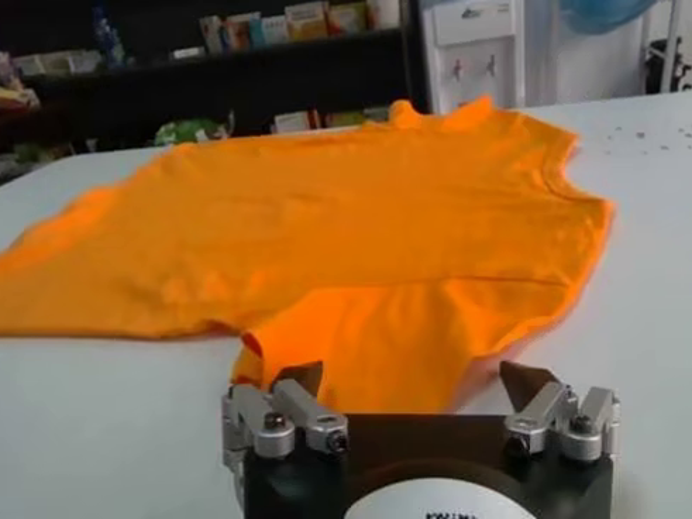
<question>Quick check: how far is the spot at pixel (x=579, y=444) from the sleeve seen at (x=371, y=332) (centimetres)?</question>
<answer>13.7 cm</answer>
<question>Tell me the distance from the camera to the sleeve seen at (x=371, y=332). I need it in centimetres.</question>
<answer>26.0 cm</answer>
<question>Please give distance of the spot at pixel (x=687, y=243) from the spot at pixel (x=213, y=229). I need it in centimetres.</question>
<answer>38.0 cm</answer>
